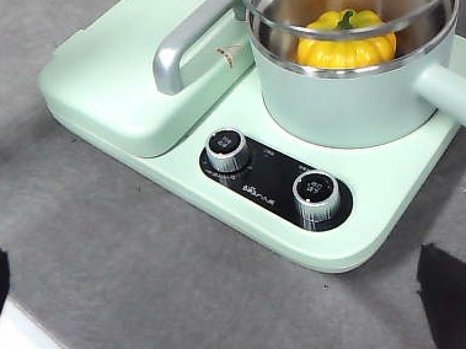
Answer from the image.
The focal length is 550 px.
- the ribbed yellow-orange pumpkin @ (348,47) horizontal offset from tool tip (centimeters; positive means left): -9.8
- the small steamer @ (351,103) left or right of hand: right
- estimated depth of the small steamer @ (351,103) (centimeters): 40.0
